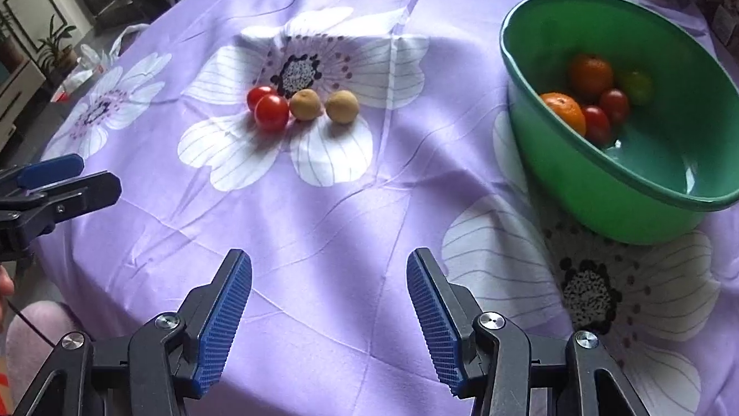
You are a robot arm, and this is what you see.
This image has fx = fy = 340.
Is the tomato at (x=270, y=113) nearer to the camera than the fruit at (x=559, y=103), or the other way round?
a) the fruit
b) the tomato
a
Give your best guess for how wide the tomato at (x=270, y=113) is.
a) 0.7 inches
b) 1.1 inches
b
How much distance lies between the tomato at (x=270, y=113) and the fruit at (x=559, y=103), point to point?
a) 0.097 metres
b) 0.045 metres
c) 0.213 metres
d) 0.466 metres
c
